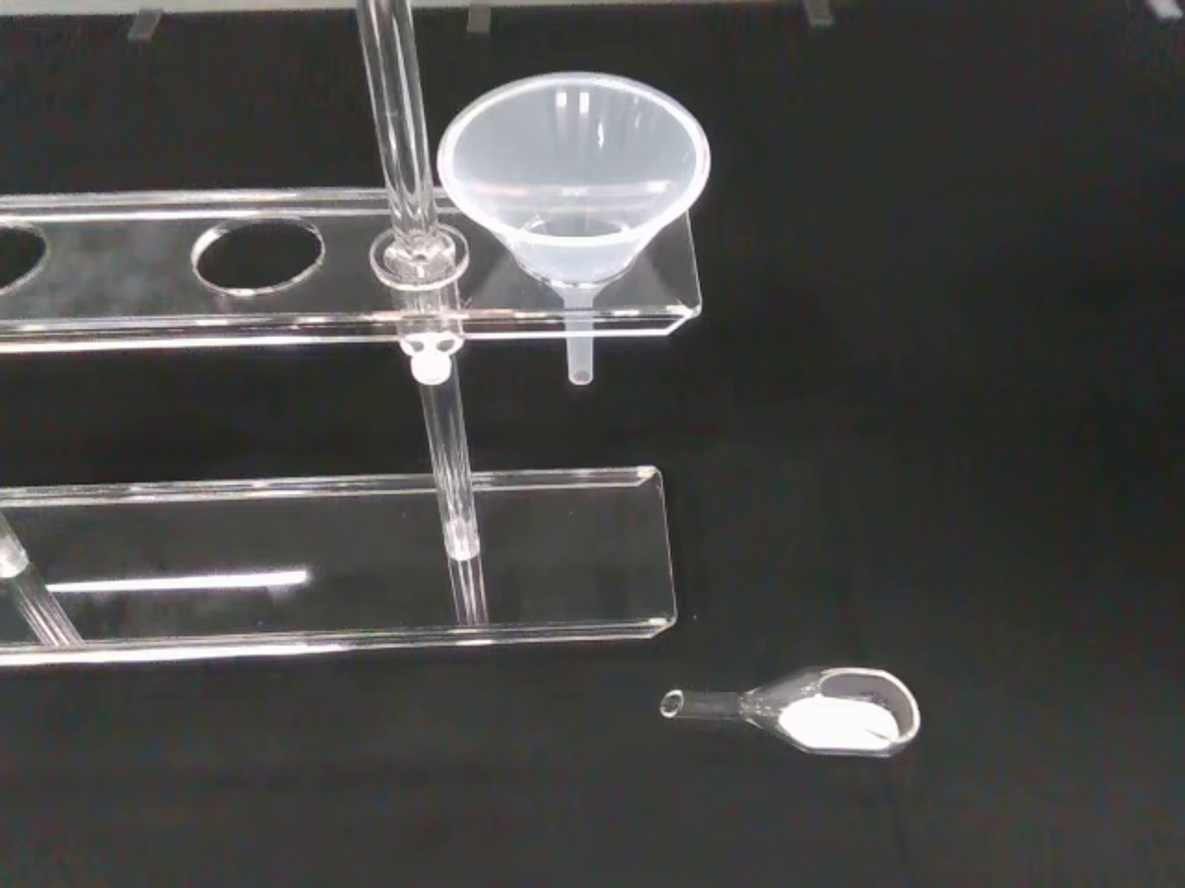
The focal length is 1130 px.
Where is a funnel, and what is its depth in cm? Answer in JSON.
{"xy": [574, 165], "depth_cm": 40.1}
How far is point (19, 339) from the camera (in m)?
0.383
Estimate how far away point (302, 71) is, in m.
0.837
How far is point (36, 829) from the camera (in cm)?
45.4
